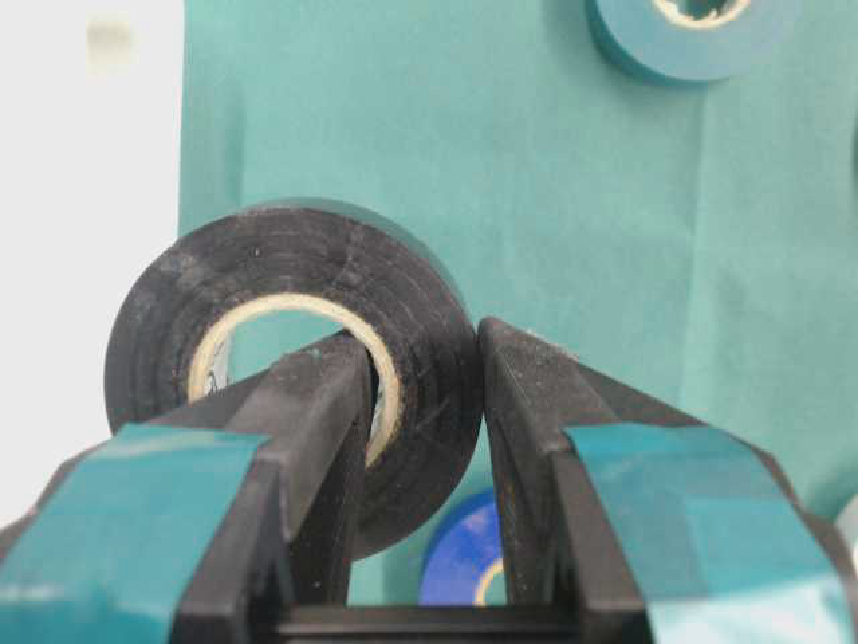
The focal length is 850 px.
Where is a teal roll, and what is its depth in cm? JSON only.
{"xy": [660, 43], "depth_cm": 28.2}
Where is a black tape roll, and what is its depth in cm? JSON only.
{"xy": [278, 255], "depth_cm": 14.1}
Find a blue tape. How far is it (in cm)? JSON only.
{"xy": [99, 570], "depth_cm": 6.9}
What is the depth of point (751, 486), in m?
0.080
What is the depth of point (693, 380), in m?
0.309
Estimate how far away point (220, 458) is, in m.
0.085
